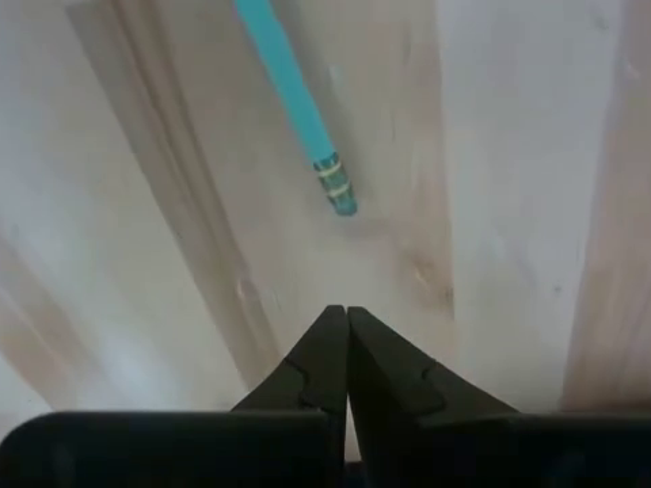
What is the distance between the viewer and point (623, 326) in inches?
6.87

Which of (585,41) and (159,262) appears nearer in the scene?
(585,41)

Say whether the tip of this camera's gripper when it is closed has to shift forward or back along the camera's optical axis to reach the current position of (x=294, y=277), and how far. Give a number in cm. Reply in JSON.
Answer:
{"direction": "forward", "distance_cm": 4.5}

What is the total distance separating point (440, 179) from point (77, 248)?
120 millimetres

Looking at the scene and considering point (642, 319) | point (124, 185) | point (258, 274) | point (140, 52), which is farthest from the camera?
point (642, 319)

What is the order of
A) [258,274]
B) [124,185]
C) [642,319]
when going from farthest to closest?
[642,319]
[258,274]
[124,185]

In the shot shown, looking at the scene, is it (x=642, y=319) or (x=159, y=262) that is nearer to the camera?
(x=159, y=262)

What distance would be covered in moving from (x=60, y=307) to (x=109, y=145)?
0.233 feet

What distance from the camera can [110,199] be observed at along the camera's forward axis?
134 mm

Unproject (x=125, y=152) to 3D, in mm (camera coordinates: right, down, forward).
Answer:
(-58, -27, 125)

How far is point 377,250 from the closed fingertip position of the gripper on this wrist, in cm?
4.5

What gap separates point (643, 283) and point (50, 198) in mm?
204

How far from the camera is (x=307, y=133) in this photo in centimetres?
12.3

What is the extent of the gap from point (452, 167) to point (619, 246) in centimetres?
6.8

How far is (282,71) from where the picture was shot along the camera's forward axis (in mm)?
114

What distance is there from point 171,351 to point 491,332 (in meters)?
0.126

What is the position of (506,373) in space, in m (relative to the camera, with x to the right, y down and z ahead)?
(0.076, 0.054, 0.188)

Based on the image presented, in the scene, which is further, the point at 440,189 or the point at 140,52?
the point at 440,189

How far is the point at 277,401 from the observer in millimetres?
60

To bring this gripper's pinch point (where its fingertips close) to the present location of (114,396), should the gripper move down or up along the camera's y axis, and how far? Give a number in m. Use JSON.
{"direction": "down", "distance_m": 0.048}

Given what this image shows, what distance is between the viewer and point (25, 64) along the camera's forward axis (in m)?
0.110

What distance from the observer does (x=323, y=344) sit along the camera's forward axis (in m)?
0.082

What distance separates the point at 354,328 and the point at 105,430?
0.061 m

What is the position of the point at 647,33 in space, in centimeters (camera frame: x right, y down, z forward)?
(8.1, -5.3, 11.5)

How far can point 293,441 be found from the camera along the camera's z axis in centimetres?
3.5

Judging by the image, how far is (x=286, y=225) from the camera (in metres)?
0.142

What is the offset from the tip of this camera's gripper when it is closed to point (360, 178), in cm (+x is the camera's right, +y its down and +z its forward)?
(0.5, -3.9, 2.4)
